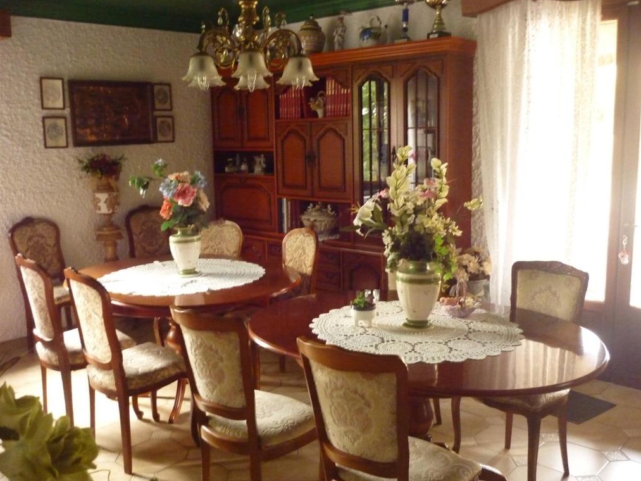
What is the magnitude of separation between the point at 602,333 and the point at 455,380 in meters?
2.23

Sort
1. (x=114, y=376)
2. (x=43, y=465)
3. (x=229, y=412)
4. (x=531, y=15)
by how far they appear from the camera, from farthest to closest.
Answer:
1. (x=531, y=15)
2. (x=114, y=376)
3. (x=229, y=412)
4. (x=43, y=465)

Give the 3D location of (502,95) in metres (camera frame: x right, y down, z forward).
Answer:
(1.11, -0.89, 4.05)

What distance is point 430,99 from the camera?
162 inches

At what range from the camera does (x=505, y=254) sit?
4157 mm

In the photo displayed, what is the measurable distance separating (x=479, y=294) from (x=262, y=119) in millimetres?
2344

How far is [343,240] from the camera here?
4.83 meters

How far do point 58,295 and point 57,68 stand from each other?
1.68 meters

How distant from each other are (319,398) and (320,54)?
3.11 meters

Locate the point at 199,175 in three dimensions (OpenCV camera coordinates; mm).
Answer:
(-645, -344, 3527)

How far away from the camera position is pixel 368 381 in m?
1.86

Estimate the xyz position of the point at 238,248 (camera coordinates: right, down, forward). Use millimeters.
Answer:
(-556, 54, 4494)

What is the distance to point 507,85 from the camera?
13.2 ft

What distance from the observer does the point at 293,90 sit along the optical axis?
4.94 metres

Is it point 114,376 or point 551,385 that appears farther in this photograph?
point 114,376

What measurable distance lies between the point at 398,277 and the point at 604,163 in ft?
6.44

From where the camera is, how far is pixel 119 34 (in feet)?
16.9

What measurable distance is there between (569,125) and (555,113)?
0.11 meters

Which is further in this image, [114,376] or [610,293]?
[610,293]

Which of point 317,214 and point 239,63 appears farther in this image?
point 317,214

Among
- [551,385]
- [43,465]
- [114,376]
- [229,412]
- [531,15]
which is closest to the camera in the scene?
[43,465]

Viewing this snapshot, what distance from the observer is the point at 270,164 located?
18.2 feet

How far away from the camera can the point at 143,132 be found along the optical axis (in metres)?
5.36
